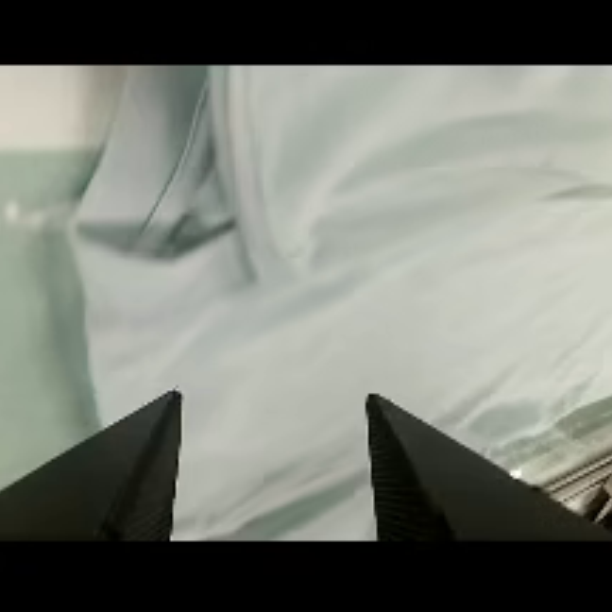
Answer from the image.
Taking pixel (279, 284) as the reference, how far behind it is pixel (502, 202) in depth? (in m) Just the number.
0.053
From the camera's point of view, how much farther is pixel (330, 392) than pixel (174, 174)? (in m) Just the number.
0.113
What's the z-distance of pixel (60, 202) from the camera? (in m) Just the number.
0.189
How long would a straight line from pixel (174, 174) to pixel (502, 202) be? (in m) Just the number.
0.166
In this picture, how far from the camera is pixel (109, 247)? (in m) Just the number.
0.205
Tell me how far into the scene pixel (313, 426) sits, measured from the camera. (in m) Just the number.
0.324
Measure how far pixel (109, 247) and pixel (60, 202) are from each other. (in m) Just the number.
0.022
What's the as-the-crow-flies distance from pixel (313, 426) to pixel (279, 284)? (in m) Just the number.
0.095
